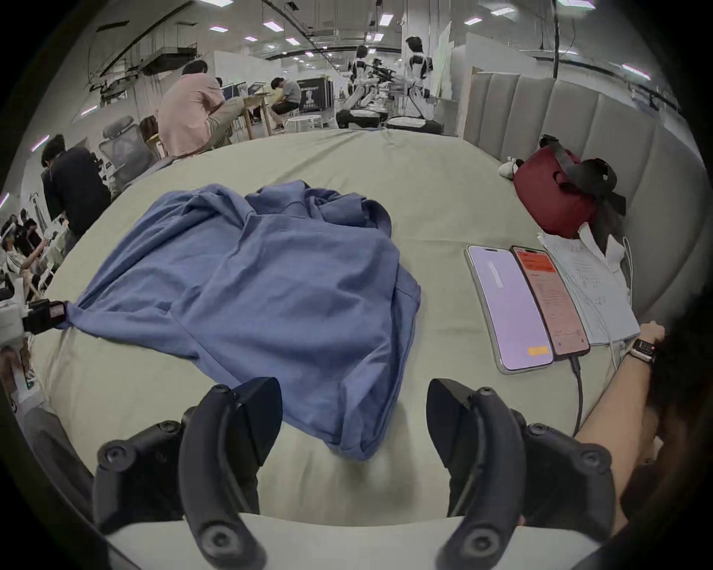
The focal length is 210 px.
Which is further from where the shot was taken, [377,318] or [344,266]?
[344,266]

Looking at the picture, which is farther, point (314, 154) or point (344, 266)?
point (314, 154)

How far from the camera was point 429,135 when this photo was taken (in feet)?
2.30

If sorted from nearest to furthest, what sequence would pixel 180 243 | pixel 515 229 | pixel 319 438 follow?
pixel 319 438, pixel 180 243, pixel 515 229

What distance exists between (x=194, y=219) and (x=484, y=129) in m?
0.94

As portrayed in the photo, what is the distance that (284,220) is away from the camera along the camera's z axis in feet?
0.70

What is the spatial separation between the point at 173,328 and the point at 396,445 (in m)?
0.23

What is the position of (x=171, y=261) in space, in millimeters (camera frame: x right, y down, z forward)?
(-255, -33, 217)

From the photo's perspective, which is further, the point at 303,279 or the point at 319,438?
the point at 303,279

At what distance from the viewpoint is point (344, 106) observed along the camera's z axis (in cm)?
264.2

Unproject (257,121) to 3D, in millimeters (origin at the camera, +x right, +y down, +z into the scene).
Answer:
(-2086, -3440, 3240)

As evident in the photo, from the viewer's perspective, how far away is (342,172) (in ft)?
1.24

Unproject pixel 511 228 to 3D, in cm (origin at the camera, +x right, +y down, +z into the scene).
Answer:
(24.8, -9.1, 27.2)

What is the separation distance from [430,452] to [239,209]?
319 millimetres

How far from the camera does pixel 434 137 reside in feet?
2.21

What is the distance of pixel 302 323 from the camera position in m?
0.16

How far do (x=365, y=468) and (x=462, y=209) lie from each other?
1.141 feet

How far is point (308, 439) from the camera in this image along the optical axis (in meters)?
0.12

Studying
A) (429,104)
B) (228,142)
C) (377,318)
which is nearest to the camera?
(377,318)

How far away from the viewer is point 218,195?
0.26m

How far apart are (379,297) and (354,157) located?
0.41 m

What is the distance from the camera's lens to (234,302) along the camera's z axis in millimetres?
170

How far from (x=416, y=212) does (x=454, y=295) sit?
0.482 ft
